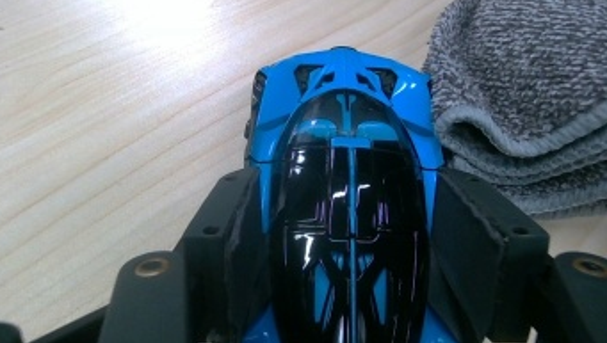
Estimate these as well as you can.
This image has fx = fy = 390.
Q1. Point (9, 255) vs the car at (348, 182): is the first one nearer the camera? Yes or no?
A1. No

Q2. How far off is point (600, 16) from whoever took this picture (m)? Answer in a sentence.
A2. From where the picture was taken, point (600, 16) is about 0.107 m away.

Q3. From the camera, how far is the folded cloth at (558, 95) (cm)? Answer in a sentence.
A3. Measured from the camera, the folded cloth at (558, 95) is 10.8 cm away.

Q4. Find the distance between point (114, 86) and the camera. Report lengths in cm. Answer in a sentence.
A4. Point (114, 86) is at a depth of 16.6 cm.

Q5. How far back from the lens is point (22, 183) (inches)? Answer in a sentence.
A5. Point (22, 183) has a depth from the camera of 5.5 in.

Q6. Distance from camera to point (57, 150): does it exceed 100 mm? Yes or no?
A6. Yes

